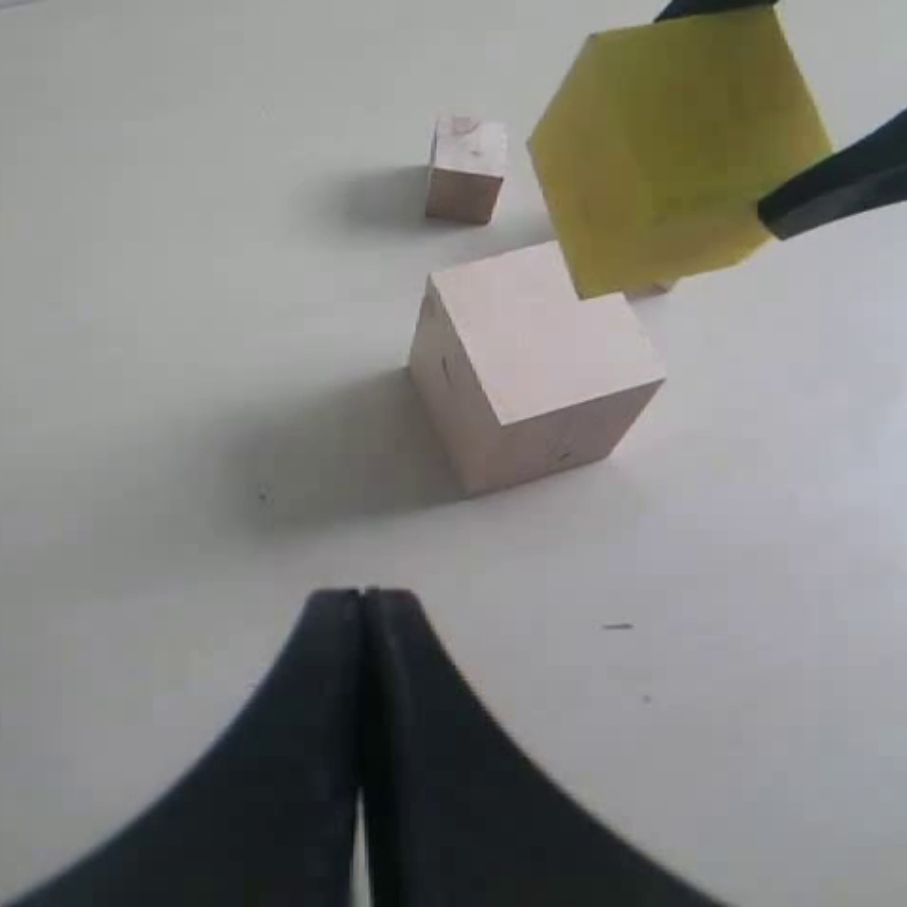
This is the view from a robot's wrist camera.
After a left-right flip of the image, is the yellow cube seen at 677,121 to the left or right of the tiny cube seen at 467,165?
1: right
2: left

2

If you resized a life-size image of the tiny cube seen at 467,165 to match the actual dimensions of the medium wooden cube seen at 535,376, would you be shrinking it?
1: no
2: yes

1

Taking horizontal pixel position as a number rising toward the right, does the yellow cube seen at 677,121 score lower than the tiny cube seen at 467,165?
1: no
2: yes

1

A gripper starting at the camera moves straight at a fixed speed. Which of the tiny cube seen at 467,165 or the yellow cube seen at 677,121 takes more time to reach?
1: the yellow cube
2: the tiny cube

2

